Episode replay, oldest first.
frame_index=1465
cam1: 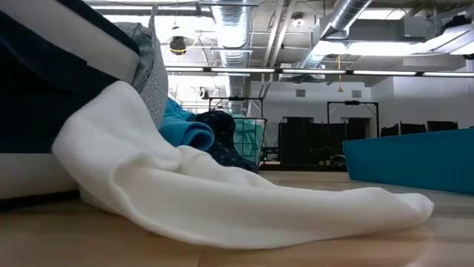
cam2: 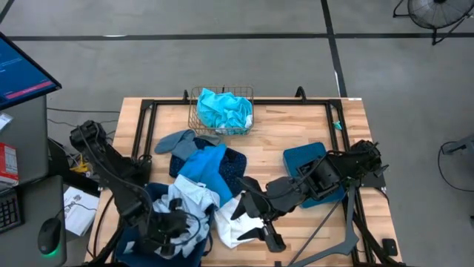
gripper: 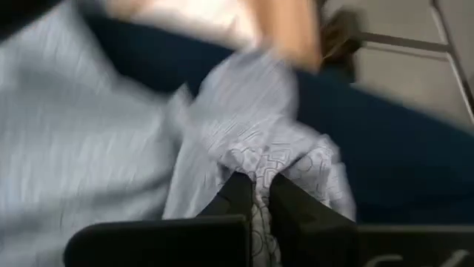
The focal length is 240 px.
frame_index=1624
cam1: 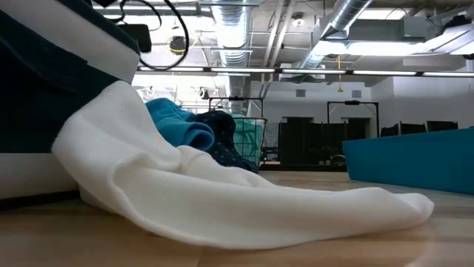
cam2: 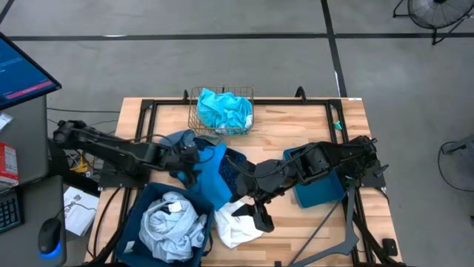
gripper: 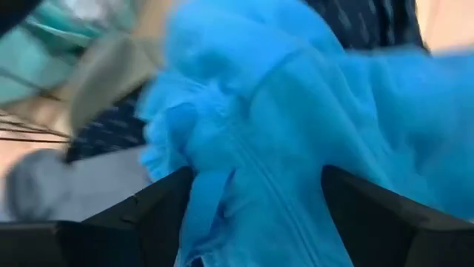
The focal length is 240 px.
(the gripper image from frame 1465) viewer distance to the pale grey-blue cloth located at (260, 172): 4 inches
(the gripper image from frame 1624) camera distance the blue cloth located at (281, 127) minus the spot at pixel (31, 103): -5 inches
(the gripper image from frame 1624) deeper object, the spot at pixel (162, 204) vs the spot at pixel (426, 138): the spot at pixel (426, 138)
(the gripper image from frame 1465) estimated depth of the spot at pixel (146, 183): 7 inches
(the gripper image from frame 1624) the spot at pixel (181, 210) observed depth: 4 inches
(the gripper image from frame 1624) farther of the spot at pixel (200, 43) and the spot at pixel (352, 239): the spot at pixel (200, 43)
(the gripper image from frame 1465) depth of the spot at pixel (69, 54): 7 inches
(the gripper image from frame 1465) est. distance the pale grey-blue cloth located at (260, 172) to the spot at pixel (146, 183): 4 inches
